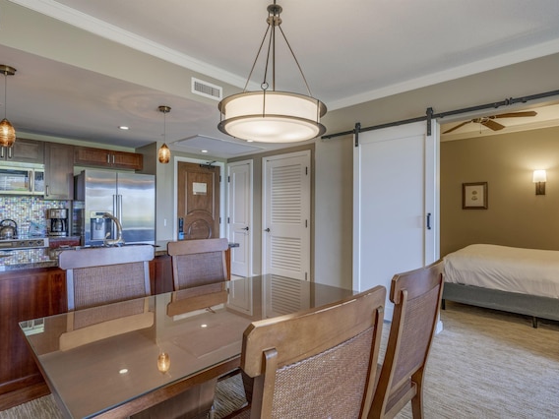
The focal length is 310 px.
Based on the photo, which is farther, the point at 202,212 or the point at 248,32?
the point at 202,212

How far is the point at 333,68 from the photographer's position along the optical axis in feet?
9.81

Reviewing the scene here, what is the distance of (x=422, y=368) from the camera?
1.47 m

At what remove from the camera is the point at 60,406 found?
79cm

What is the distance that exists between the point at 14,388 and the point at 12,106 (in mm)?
2622

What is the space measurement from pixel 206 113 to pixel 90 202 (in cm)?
210

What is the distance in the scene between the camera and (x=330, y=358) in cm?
75

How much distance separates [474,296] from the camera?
12.0ft

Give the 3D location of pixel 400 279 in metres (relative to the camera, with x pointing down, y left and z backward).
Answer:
(0.23, -0.40, -1.02)

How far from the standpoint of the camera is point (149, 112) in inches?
126

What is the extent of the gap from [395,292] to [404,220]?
246 centimetres

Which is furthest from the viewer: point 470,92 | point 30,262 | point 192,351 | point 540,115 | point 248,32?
point 540,115

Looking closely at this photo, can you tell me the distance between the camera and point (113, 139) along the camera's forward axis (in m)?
4.52

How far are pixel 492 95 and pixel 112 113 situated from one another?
372cm

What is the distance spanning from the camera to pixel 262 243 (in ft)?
16.5

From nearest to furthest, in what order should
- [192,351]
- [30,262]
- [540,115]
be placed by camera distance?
1. [192,351]
2. [30,262]
3. [540,115]

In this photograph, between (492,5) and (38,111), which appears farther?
(38,111)

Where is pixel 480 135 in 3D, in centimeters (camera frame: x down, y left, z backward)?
(-131, -354, -546)

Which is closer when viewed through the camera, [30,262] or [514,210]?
[30,262]

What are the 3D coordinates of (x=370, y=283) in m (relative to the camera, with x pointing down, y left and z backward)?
(0.85, -1.04, -3.51)

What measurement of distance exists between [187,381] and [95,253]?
3.66 feet

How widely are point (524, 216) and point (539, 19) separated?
12.4 feet

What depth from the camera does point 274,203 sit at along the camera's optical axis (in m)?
4.82
